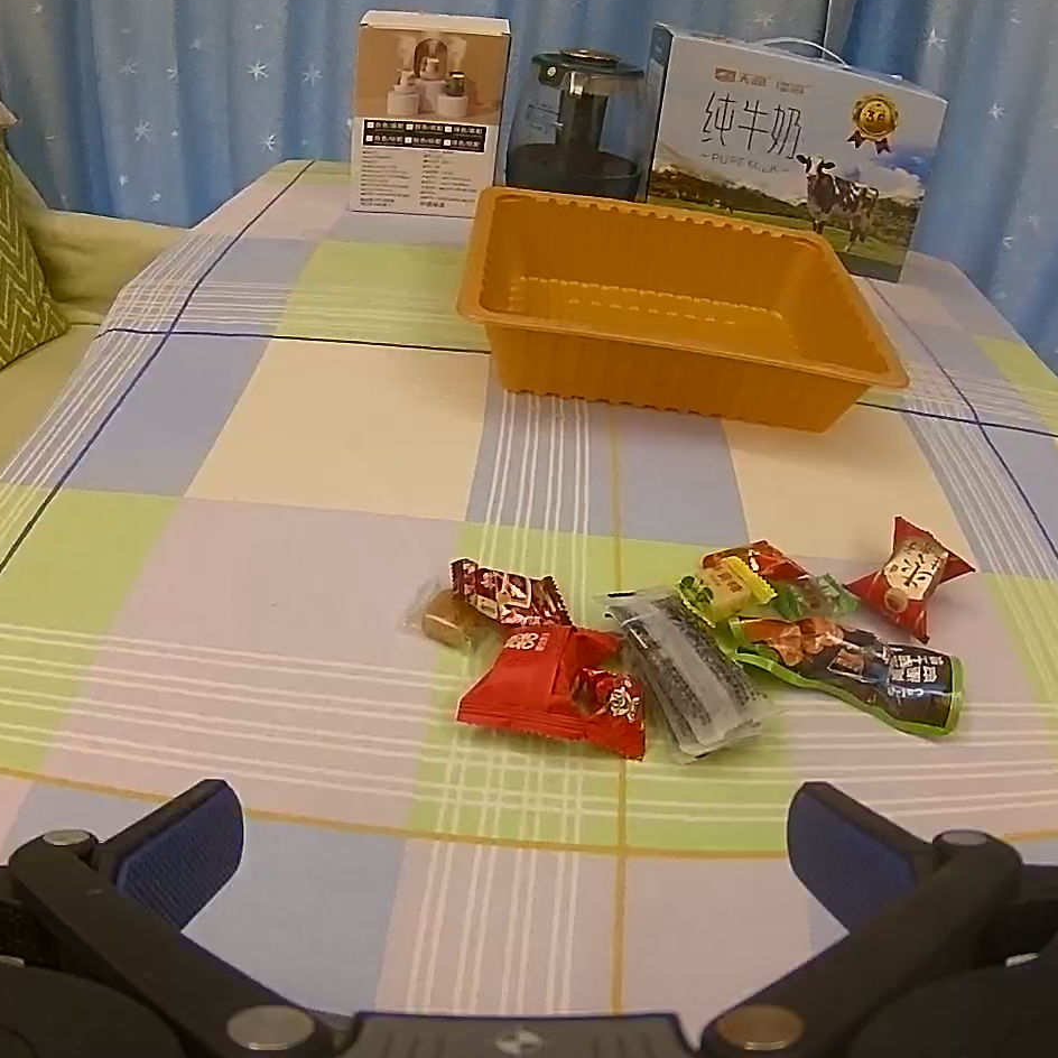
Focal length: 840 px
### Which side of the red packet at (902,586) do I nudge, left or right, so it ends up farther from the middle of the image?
Left.

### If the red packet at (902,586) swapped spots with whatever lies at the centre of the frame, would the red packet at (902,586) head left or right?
Left.

